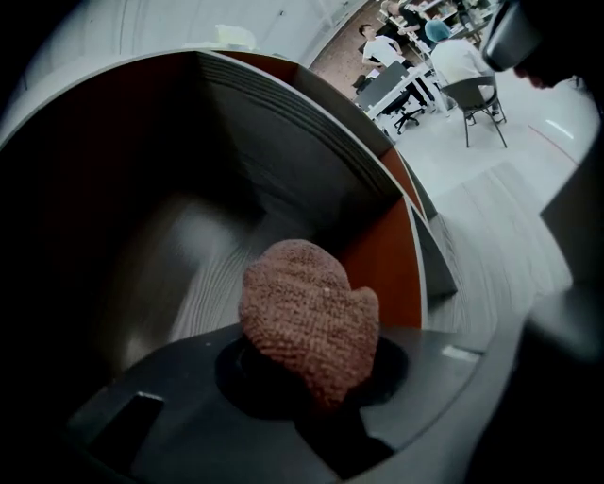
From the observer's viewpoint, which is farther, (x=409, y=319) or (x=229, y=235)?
(x=229, y=235)

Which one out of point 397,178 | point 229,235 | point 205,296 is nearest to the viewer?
point 205,296

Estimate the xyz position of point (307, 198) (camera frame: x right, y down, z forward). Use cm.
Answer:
(0.4, -4.5, 14.4)

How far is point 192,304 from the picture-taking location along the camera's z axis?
4.18 inches

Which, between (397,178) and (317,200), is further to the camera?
(397,178)

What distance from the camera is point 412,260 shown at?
0.08 metres

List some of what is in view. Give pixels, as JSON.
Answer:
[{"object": "cloth", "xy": [307, 321]}]

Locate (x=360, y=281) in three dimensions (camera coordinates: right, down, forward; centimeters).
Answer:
(4.6, 3.3, 11.0)

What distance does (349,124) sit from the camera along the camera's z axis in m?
0.25

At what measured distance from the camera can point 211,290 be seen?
12.0 cm

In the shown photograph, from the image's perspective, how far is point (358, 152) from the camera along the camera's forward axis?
0.301ft

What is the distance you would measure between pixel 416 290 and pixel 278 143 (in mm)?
142

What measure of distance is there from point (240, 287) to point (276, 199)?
4.10 inches

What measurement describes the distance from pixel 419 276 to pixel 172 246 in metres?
0.20

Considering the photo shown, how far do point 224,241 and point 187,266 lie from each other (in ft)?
0.15

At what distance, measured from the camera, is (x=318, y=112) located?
75mm

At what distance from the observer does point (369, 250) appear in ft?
0.39

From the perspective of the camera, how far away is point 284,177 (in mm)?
129
